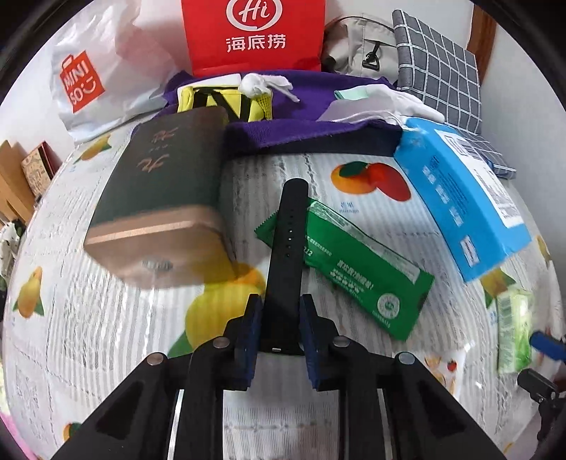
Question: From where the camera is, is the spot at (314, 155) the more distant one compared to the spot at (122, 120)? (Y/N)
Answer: N

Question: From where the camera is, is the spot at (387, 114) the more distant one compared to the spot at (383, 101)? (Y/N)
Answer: N

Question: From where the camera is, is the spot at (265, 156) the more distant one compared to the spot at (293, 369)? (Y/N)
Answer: Y

